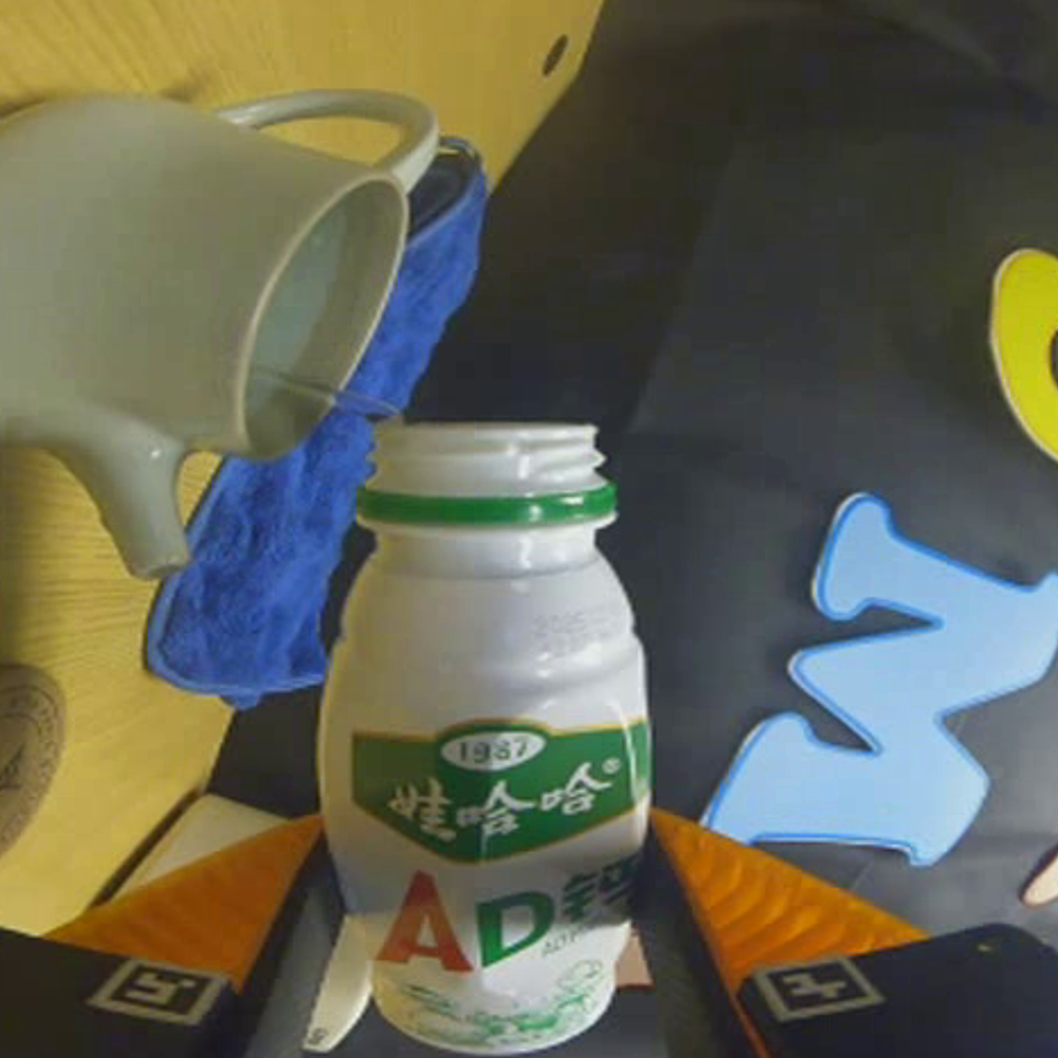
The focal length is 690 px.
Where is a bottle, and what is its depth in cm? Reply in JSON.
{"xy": [484, 709], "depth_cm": 9.7}
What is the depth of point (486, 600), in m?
0.098
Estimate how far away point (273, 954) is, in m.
0.088
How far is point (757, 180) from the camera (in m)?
0.441
